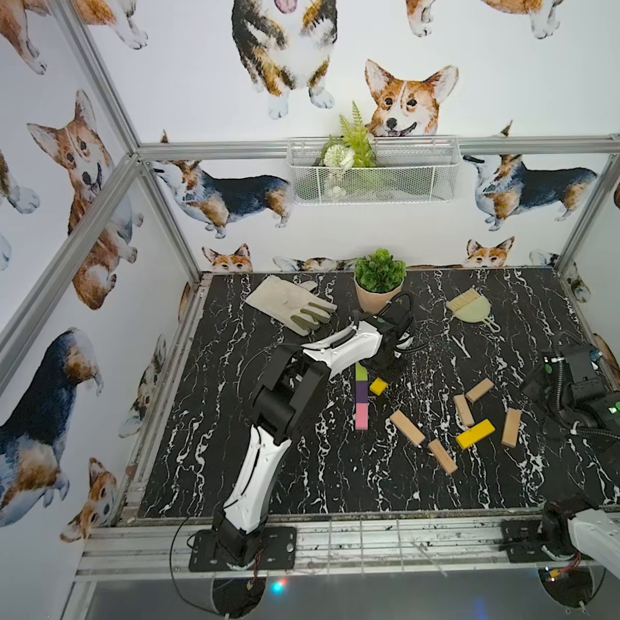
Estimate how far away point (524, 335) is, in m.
1.088
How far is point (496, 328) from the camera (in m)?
1.093
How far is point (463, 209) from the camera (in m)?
1.114
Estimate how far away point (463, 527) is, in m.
0.791
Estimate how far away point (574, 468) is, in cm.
85.0
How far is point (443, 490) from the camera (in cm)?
82.3
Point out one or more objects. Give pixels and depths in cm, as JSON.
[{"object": "wooden block", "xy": [511, 427], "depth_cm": 90.3}, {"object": "pink block", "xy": [361, 410], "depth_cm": 93.3}, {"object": "green dustpan brush", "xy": [473, 307], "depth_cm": 114.5}, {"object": "beige work glove", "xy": [292, 304], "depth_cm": 115.5}, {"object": "slanted yellow block", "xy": [483, 429], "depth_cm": 89.6}, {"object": "aluminium front rail", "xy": [357, 547], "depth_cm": 76.4}]
